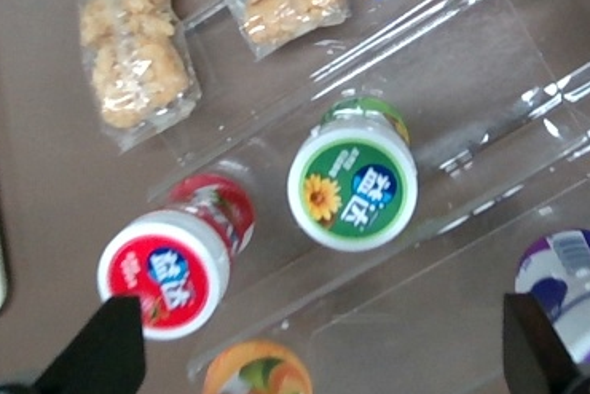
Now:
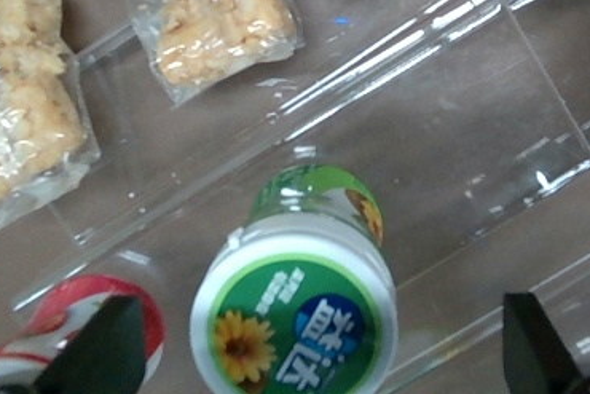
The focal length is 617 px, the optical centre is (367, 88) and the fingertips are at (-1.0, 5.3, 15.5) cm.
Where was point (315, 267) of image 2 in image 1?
[366, 147]
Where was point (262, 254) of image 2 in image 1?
[333, 139]
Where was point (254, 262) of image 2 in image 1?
[328, 144]
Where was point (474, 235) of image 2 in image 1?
[475, 153]
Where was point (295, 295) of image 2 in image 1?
[353, 165]
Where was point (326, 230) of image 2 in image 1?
[372, 127]
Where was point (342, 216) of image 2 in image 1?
[381, 121]
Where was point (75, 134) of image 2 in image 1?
[185, 79]
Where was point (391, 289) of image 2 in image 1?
[413, 166]
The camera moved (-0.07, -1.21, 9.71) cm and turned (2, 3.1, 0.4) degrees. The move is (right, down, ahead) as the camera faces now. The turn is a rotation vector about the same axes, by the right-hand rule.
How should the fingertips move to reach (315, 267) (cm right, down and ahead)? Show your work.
In image 1: (366, 147)
Lens distortion: small
Without the rotation = (366, 147) rotated by (-2, -3.1, -0.4) degrees = (333, 169)
Shift in y = 169 - 267 = -98 px
Pixels from centre = 169 - 88 = 81 px
Depth = (focal length * move down - pixels from centre * move ahead) / shift = (617 * (-1.21) - 81 * 9.71) / (-98) = (-746.57 - 786.51) / (-98) = -1533.08 / (-98) = 15.6 cm
Right of the camera = (x - centre x) * depth / focal length = (315 - 367) * 15.6 / 617 = -1.3 cm
Down from the camera = (y - centre y) * depth / focal length = (267 - 88) * 15.6 / 617 = 4.5 cm
From the fingertips = (right, down, depth) - fingertips = (-1.3, 4.5, 15.6) - (-1.0, 5.3, 15.5) = (-0.3, -0.8, 0.1) cm
Would closing now pinch that exact spot? yes
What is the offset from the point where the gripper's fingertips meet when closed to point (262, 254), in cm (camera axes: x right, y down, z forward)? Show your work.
In image 1: (333, 139)
Lens distortion: small
Without the rotation = (333, 139) rotated by (-2, -3.1, -0.4) degrees = (300, 161)
Shift in y = 161 - 254 = -93 px
Pixels from centre = 161 - 88 = 73 px
Depth = (focal length * move down - pixels from centre * move ahead) / shift = (617 * (-1.21) - 73 * 9.71) / (-93) = (-746.57 - 708.83) / (-93) = -1455.4 / (-93) = 15.6 cm
Right of the camera = (x - centre x) * depth / focal length = (262 - 367) * 15.6 / 617 = -2.7 cm
Down from the camera = (y - centre y) * depth / focal length = (254 - 88) * 15.6 / 617 = 4.2 cm
From the fingertips = (right, down, depth) - fingertips = (-2.7, 4.2, 15.6) - (-1.0, 5.3, 15.5) = (-1.7, -1.1, 0.1) cm
Would closing now pinch that exact spot? maybe
